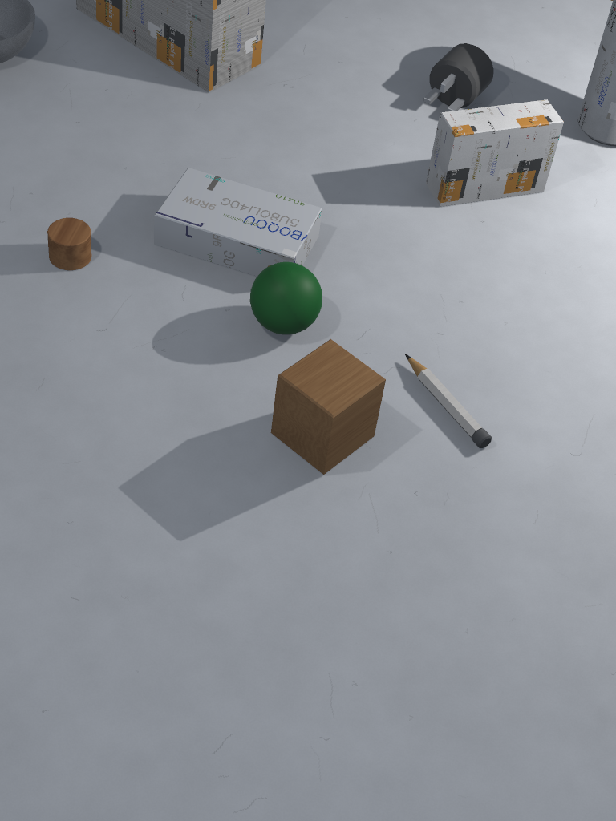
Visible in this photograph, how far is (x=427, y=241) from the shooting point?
98.4cm

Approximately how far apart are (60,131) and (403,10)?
1.153 ft

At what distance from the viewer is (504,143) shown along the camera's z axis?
98.5cm

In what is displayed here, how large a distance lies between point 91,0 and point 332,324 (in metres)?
0.41

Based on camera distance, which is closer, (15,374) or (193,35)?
(15,374)

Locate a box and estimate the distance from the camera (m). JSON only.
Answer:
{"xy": [493, 152], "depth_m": 0.988}

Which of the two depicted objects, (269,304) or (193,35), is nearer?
(269,304)

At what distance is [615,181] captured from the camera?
3.464 feet

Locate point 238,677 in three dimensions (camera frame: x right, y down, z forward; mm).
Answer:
(-38, 145, 725)

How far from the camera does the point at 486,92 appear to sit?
112.1 centimetres

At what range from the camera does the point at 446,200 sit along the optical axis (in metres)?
1.01

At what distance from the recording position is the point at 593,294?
0.96 meters

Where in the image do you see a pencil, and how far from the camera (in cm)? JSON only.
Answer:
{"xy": [451, 404], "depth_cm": 86.3}

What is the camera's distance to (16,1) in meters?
1.09

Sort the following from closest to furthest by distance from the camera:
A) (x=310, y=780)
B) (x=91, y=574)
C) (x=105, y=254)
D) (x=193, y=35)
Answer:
(x=310, y=780) < (x=91, y=574) < (x=105, y=254) < (x=193, y=35)

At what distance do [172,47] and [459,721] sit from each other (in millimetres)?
618

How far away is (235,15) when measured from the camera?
1051 millimetres

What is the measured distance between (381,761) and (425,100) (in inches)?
23.01

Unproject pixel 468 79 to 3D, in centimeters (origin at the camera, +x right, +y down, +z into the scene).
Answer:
(12.9, -26.6, 107.4)
